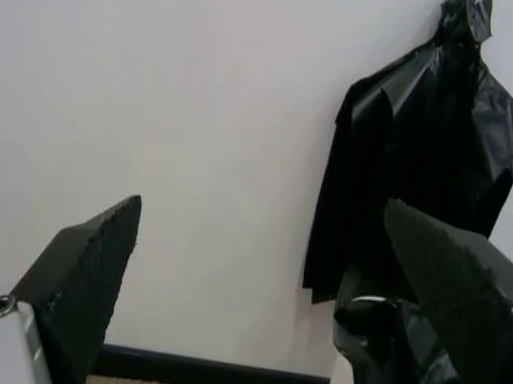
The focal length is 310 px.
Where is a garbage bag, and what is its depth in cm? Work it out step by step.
Location: (432, 134)
Edge pixels: (337, 116), (507, 195)
Size in pixels = sqrt((507 - 337)^2 + (195 - 116)^2) = 187 px
Physical size ≈ 27.9 cm
Depth = focal length * physical size / size in pixels = 310 * 27.9 / 187 = 46.3 cm
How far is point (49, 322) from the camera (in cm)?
7.3
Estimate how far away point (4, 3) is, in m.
0.402
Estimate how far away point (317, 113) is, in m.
0.501
